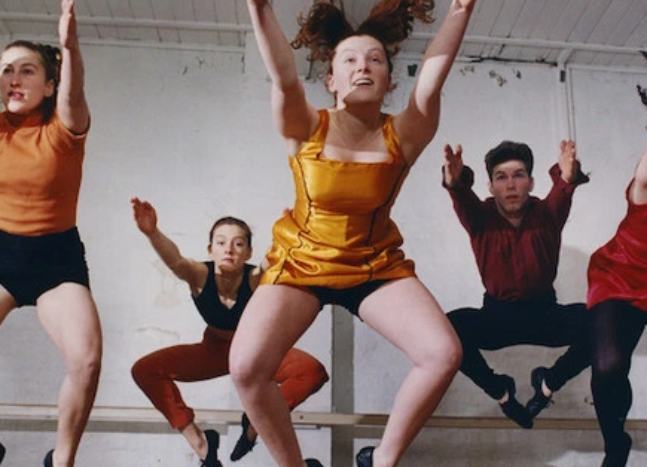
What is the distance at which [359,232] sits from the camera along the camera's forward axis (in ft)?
7.22

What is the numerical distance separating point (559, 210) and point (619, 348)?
0.55 metres

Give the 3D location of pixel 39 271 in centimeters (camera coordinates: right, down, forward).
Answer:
(-89, 12, 234)

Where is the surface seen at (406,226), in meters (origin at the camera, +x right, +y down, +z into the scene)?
(0.31, -0.02, 2.75)

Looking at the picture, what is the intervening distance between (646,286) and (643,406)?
57 cm

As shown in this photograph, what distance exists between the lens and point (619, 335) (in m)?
2.40

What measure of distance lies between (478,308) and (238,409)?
92cm

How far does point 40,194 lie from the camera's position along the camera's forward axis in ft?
7.84

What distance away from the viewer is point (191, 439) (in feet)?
8.05

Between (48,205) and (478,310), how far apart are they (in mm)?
1497

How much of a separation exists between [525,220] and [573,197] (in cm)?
23

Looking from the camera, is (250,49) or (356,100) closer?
(356,100)

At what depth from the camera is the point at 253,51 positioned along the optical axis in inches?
110

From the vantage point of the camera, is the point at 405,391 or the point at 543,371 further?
the point at 543,371

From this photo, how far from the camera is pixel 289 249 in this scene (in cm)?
224

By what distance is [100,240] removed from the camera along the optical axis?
262 cm

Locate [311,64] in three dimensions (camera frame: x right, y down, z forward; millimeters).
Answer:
(-42, -614, 2725)

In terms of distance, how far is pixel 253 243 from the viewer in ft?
8.68

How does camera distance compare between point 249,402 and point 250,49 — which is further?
point 250,49

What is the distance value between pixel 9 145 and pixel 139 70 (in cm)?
60

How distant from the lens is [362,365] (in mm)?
2738
